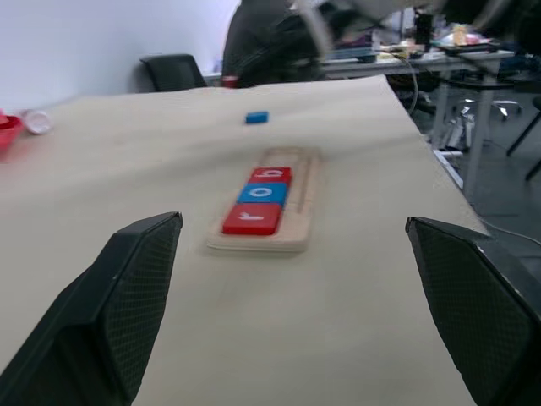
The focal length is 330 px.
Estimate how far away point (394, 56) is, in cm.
117.1
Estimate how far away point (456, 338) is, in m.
0.074
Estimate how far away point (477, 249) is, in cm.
6.9
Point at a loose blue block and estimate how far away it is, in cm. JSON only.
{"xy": [257, 116], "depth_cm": 40.6}
